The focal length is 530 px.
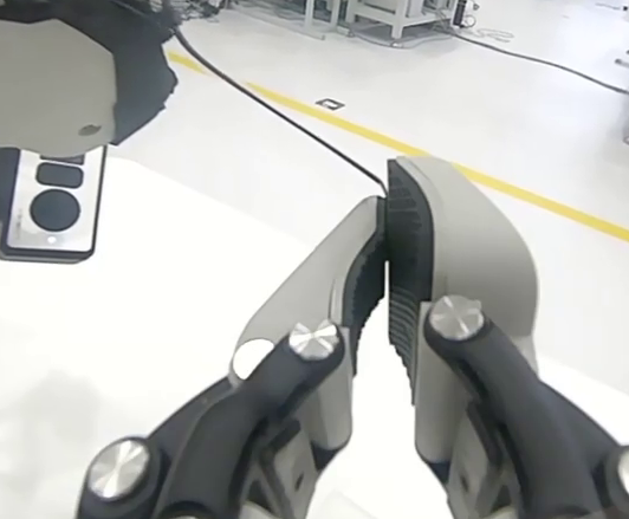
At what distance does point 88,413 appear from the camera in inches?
14.44

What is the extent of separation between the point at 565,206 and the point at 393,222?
88.03 inches

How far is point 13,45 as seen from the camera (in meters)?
0.118

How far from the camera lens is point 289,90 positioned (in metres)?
2.685

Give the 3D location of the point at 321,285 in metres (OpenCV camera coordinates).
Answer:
(0.002, 0.004, 0.098)

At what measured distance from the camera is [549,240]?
6.091 feet

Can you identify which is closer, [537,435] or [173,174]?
[537,435]

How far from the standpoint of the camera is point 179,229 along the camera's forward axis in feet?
1.772

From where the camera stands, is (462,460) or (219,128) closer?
(462,460)

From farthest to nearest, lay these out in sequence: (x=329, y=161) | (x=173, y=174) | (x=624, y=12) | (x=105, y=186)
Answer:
1. (x=624, y=12)
2. (x=329, y=161)
3. (x=173, y=174)
4. (x=105, y=186)

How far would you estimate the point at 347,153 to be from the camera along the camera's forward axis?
220.0 centimetres

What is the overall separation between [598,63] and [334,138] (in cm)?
315.3

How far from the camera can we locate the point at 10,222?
23.1 cm

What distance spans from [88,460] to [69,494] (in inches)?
0.79

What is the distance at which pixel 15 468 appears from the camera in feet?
1.098

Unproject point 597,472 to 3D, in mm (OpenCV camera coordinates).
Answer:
(38, 28, 69)

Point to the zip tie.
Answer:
(276, 116)

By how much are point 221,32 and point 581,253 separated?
8.594 feet
